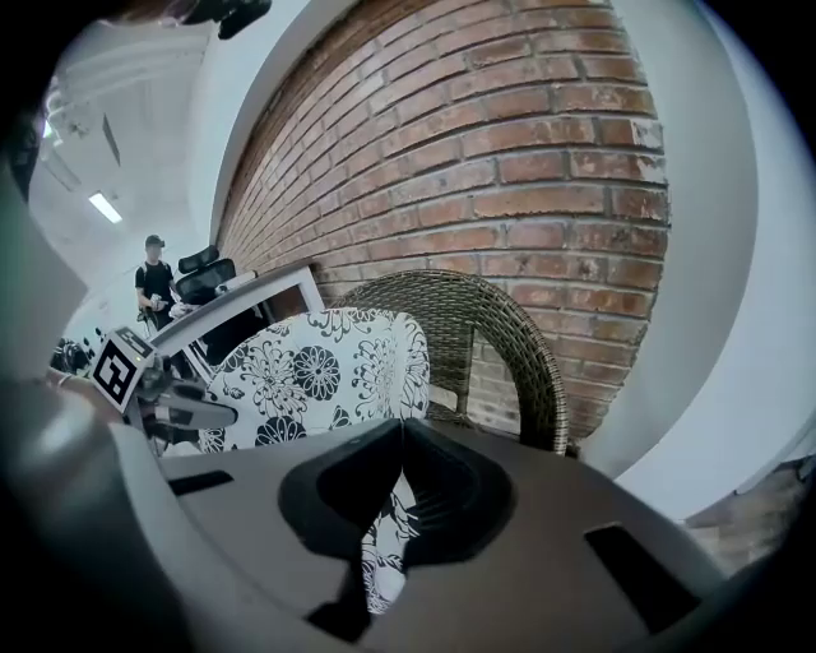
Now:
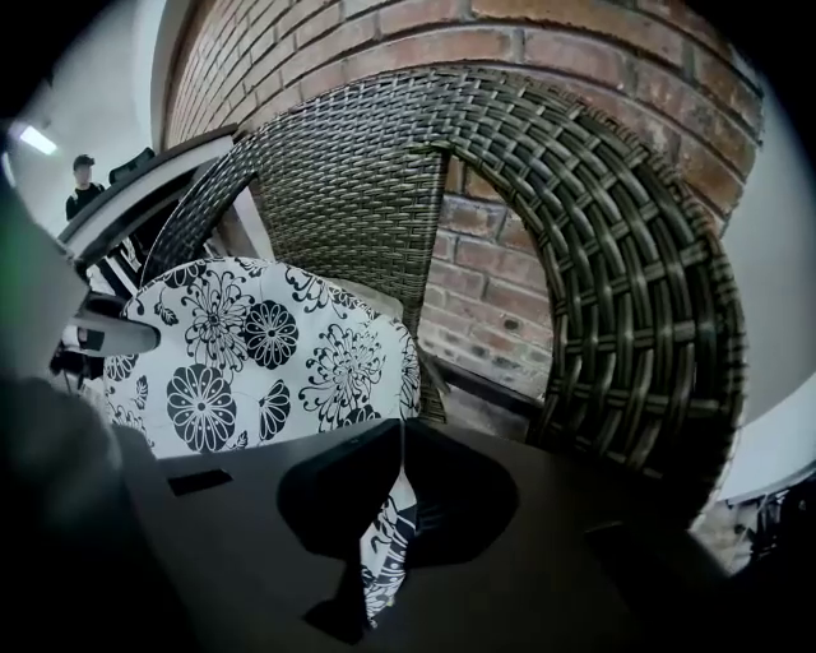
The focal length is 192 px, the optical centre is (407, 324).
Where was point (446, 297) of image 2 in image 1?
[480, 381]
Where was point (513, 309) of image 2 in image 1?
hidden
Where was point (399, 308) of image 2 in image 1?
[455, 396]
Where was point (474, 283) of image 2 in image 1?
[498, 371]
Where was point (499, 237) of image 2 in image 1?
hidden
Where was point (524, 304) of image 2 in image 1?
hidden
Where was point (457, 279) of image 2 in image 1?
[485, 369]
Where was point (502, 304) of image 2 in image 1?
hidden
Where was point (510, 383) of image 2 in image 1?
hidden
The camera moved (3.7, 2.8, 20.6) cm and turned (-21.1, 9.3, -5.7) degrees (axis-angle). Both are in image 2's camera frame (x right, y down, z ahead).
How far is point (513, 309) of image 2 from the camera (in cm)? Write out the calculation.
Same point in image 1: hidden, so can't triangulate
Estimated depth ≈ 31.9 cm
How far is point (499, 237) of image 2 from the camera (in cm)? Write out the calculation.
Same point in image 1: hidden, so can't triangulate
Estimated depth ≈ 25.1 cm
